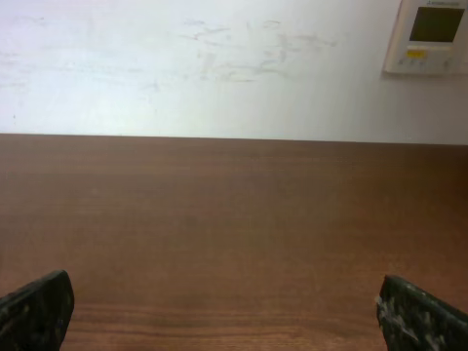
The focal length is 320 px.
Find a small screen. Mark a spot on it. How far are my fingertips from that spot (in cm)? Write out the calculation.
Where the fingertips would meet: at (227, 291), depth ≈ 9.5 cm
Small screen: at (435, 35), depth ≈ 54.7 cm
Forward = object depth − fingertip depth = 54.7 − 9.5 = 45.2 cm
Right of the fingertips ≈ 36.1 cm
Down from the fingertips ≈ -27.8 cm
Straight-line distance = √(forward² + right² + down²) = √(45.2² + 36.1² + (-27.8)²) = 64.2 cm
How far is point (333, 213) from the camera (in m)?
0.428
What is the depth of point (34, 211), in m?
0.401
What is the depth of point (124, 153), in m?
0.552
